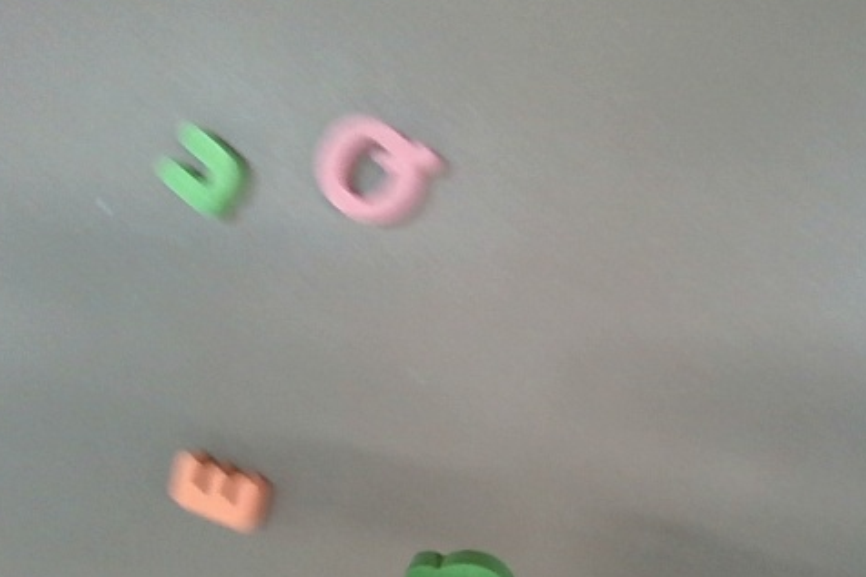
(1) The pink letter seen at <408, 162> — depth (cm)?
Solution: 22.8cm.
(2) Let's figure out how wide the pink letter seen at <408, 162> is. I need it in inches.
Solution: 1.5in.
